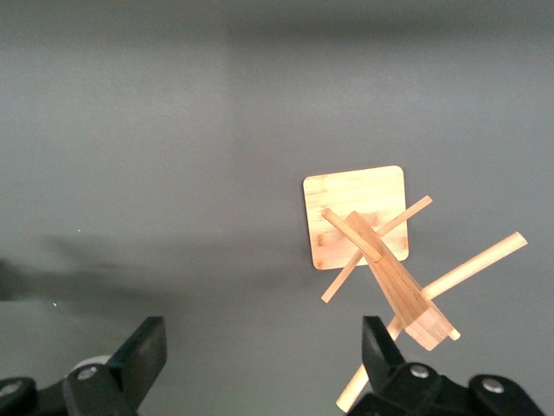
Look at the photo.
Question: I'm wondering how far the rack at (372,234) is from the surface at (253,186). Use centimeters. Tell me briefly.
Answer: Roughly 22.8 cm in a straight line.

Question: depth check: the rack at (372,234) vs the surface at (1,105), which is farther
Tell me briefly.
Answer: The farther one is the surface at (1,105).

Question: Work out how far the surface at (433,27) is from the camera's viewpoint. Use centimeters. Tell me briefly.
Answer: The depth is 50.4 cm.

Question: Give an estimate of the distance between the surface at (83,85) and the surface at (48,171). Use centimeters. Tell me briefly.
Answer: Looks like 16.2 cm.

Question: What distance is the surface at (244,304) from the camera at (centimeters)? Tell me briefly.
Answer: The camera is 60.3 cm from the surface at (244,304).

Question: Under 20 cm from the camera, the surface at (509,119)?
Answer: Nope.

Question: Let me check the distance from the surface at (1,105) to the surface at (433,27). Use centimeters. Tell me briefly.
Answer: They're about 71.2 cm apart.

Question: The surface at (509,119) to the surface at (244,304), how far (centimeters)? Tell me briefly.
Answer: Roughly 53.4 cm.

